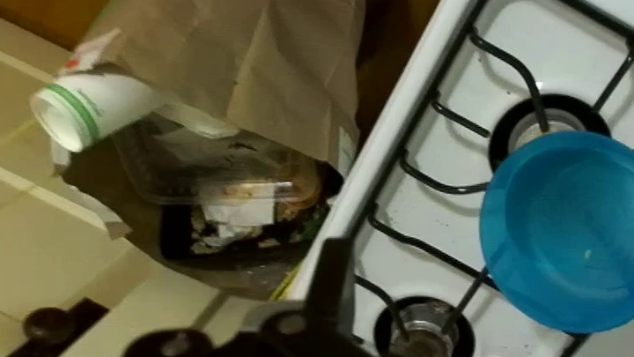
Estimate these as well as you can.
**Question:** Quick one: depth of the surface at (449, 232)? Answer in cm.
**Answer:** about 57.5 centimetres

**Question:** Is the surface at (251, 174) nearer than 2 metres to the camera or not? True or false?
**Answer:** true

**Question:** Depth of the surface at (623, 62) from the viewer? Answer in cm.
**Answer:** about 43.0 centimetres

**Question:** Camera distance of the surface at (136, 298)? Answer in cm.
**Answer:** about 85.2 centimetres

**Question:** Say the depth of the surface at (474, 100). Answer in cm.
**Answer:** about 52.2 centimetres

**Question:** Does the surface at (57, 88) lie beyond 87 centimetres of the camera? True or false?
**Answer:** false

